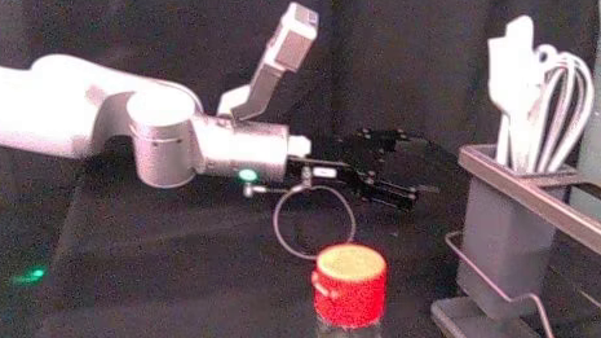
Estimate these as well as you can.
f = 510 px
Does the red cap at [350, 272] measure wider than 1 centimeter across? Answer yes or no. yes
